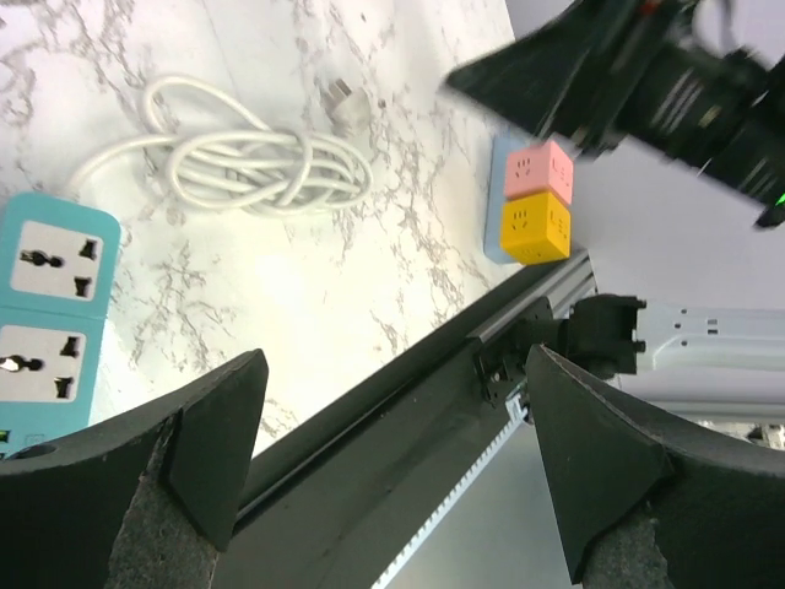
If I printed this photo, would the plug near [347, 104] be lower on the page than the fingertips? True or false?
False.
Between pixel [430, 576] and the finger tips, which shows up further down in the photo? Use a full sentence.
In the photo, pixel [430, 576] appears further down.
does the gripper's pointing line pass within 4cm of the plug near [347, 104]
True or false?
false
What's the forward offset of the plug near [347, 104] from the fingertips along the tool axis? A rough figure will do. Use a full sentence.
For the fingertips to be even with the plug near [347, 104], the arm must advance 11in.
